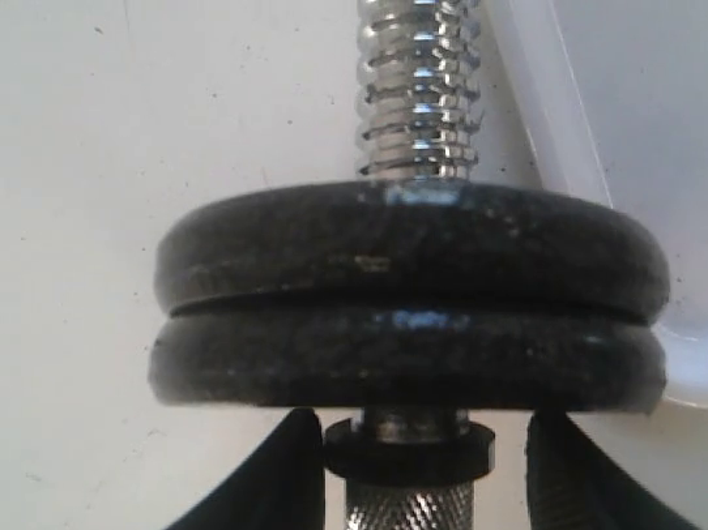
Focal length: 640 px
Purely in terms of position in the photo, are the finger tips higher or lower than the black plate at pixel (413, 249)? Lower
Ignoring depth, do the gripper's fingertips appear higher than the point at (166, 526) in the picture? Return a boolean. True
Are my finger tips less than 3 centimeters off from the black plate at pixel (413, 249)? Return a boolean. False
